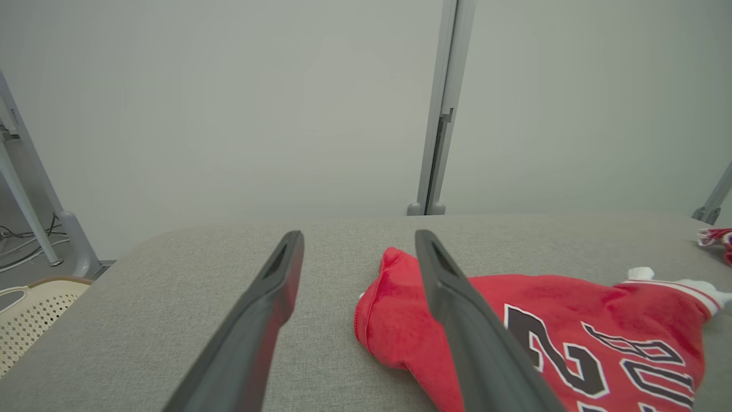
**Is pixel <103, 206> farther from the camera than pixel <371, 325>, or is it the other way around?
a) pixel <103, 206>
b) pixel <371, 325>**
a

**Checking: how far is pixel <620, 253> from my camera right now?
a) 66 cm
b) 38 cm**
b

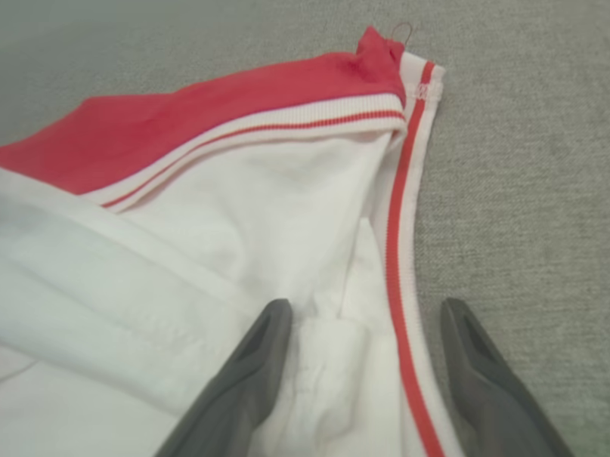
**Is pixel <458, 44> farther from the camera than pixel <4, 127>, or is it the other way around?
a) pixel <458, 44>
b) pixel <4, 127>**
b

**Checking: how far is pixel <511, 196> from my camera right now?
a) 10 cm
b) 22 cm**
a

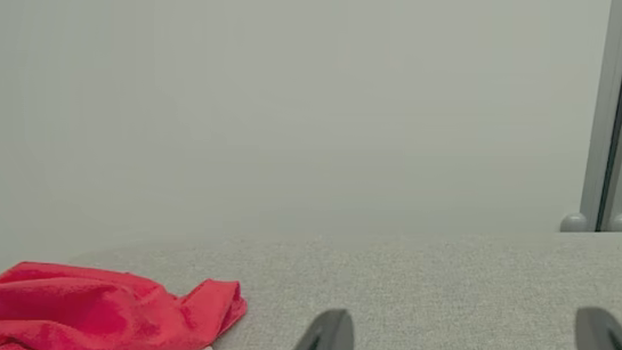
**Is pixel <503, 323> farther from the camera than pixel <494, 19>, or is it the other way around?
a) pixel <494, 19>
b) pixel <503, 323>**
a

**Checking: how far is pixel <533, 17> from my camera right now?
a) 119 cm
b) 40 cm
c) 69 cm**
c

